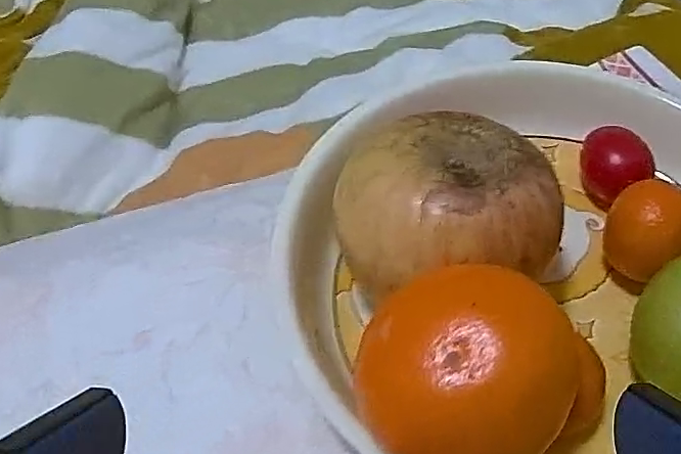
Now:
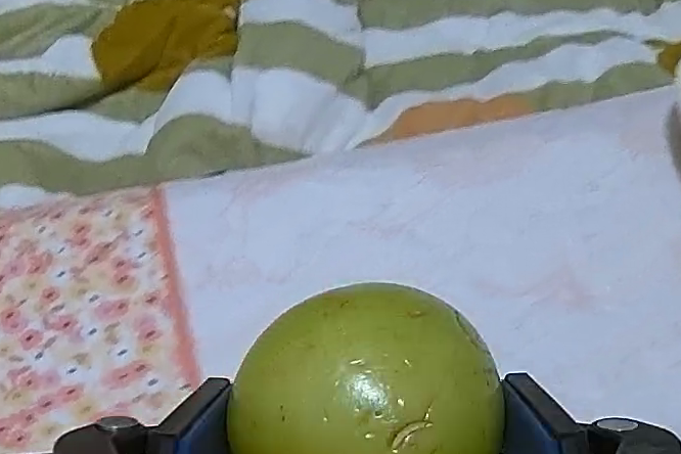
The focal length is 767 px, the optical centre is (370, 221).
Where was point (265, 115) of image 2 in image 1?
[15, 172]
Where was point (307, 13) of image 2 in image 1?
[98, 39]
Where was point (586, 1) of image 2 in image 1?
out of view
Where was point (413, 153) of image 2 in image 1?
out of view
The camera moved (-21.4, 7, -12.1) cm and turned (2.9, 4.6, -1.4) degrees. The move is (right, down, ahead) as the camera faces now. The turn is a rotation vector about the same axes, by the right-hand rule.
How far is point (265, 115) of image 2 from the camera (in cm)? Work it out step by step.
Same point in image 1: (15, 172)
Lens distortion: too large to triangulate
Depth ≈ 61.5 cm
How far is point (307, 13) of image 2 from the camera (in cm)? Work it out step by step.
Same point in image 1: (98, 39)
Lens distortion: too large to triangulate
Depth ≈ 71.0 cm
